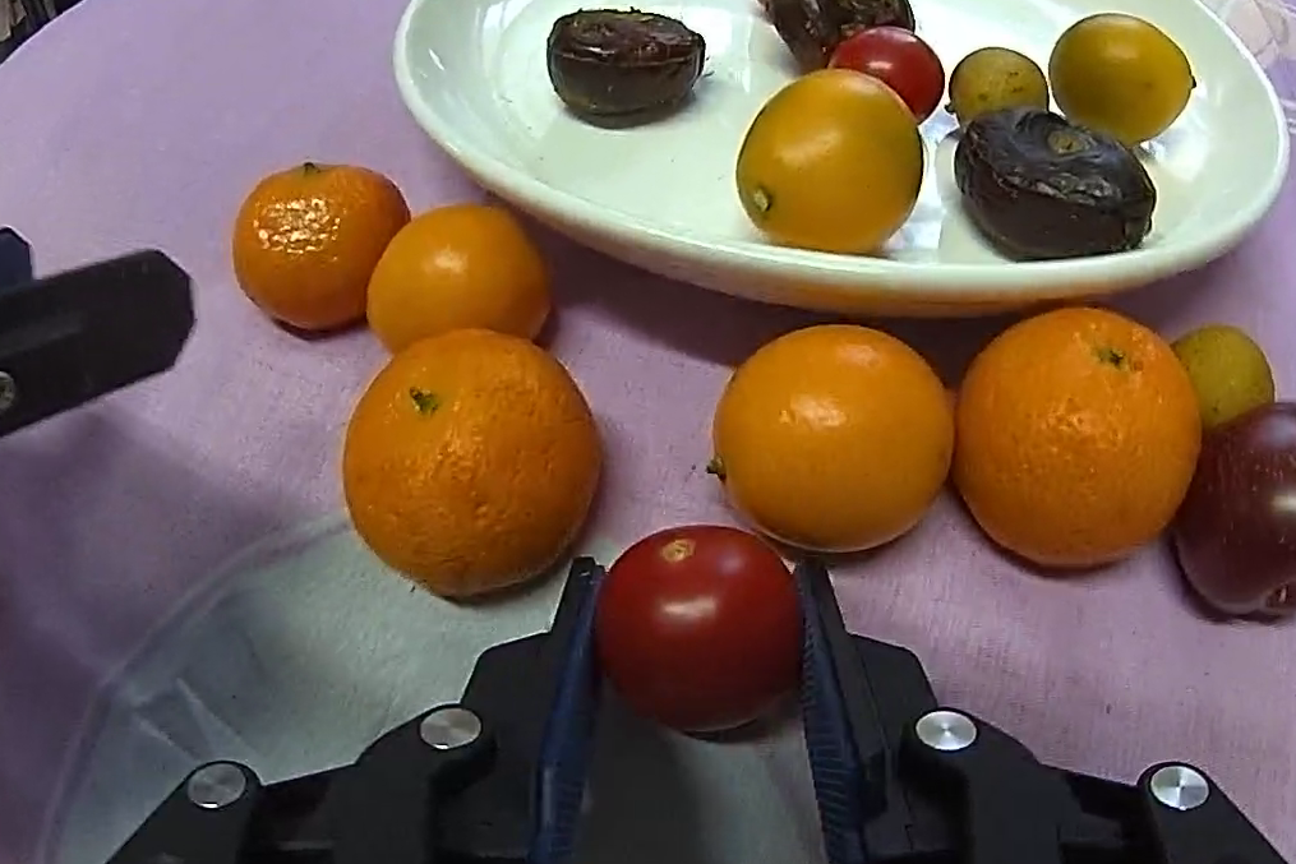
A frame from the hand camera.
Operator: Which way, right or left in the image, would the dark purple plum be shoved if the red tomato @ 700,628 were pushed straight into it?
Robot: right
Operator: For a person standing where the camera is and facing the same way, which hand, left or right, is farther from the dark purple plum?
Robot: left
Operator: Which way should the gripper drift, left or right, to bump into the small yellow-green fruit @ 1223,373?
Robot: right
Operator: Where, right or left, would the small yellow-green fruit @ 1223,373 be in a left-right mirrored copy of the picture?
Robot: left
